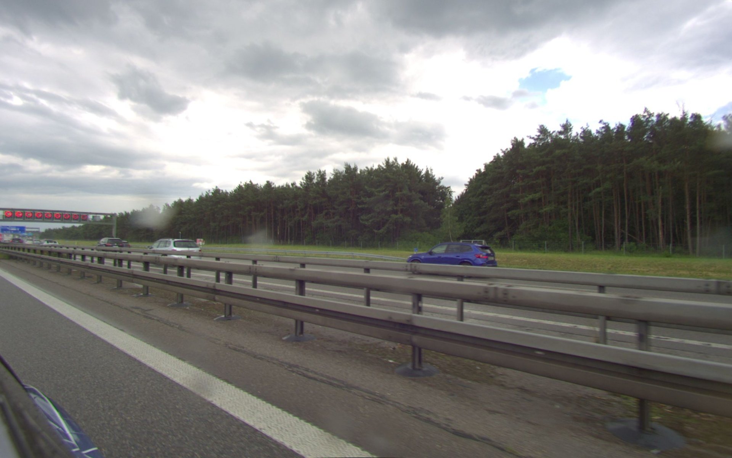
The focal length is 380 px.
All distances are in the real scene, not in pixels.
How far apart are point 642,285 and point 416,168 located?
71609mm

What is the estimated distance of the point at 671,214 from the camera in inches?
1588

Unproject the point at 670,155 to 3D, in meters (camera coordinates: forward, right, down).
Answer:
(35.90, 29.30, -6.62)

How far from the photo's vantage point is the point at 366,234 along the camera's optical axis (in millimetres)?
59576

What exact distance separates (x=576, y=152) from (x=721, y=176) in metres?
13.1

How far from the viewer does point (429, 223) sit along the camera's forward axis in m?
68.9

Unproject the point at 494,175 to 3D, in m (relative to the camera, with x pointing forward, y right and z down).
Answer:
(53.80, 19.01, -7.18)

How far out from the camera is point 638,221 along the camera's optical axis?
142 feet

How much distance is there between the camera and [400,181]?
57698 millimetres

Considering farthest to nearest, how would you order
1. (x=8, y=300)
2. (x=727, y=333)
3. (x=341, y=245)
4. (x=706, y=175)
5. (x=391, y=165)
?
(x=341, y=245) > (x=391, y=165) > (x=706, y=175) > (x=8, y=300) > (x=727, y=333)

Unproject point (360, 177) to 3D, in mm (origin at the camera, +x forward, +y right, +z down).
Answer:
(64697, 55, -8298)

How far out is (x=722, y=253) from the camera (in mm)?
34085

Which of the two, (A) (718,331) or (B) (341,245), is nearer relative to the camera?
(A) (718,331)

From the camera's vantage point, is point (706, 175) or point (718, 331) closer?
point (718, 331)

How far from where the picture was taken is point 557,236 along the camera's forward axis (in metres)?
42.7

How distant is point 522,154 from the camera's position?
4982 cm

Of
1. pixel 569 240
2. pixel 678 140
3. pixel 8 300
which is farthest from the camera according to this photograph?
pixel 569 240

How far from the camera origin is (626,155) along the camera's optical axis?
38.4 meters

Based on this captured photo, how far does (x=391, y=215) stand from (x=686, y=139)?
35.7 meters

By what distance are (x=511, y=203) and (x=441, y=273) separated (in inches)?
2131

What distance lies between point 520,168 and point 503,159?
7.34 m

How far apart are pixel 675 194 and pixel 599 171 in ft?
22.7

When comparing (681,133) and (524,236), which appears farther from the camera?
(524,236)
